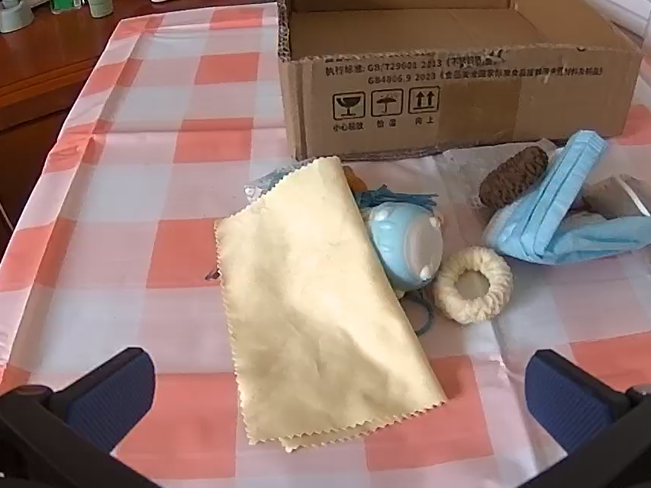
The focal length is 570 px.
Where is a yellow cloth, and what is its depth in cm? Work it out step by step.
Location: (328, 355)
Edges: (231, 346), (386, 278)
Span in the image = √((386 - 231)² + (346 - 278)²) = 169 px
Real span ≈ 8.5 cm
Distance = focal length × real span / span in the image = 570 × 8.5 / 169 = 28.7 cm
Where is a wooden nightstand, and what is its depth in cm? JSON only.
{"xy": [14, 84], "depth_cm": 60.7}
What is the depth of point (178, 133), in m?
0.41
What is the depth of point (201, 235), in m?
0.34
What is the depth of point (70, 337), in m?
0.28
